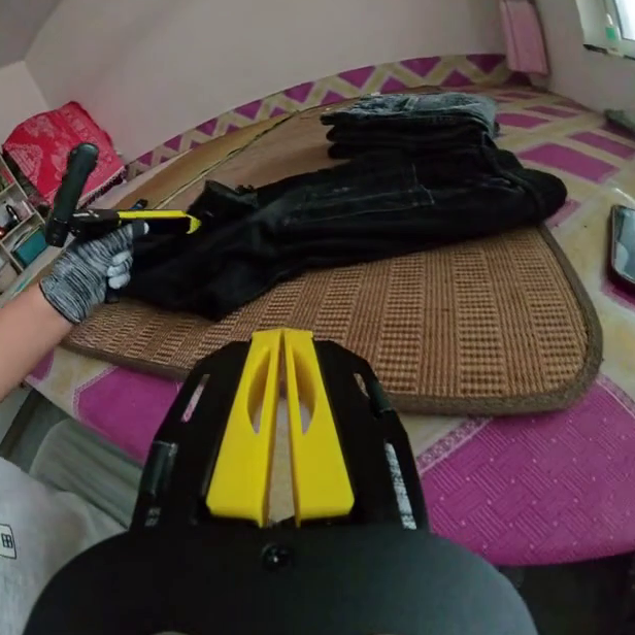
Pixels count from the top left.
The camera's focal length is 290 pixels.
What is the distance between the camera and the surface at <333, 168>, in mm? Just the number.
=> 600
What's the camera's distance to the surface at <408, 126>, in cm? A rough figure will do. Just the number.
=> 55
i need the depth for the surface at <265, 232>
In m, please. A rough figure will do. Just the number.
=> 0.45
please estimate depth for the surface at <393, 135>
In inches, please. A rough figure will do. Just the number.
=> 23
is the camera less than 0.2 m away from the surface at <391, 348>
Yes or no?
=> no
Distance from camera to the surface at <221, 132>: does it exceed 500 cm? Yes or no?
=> no
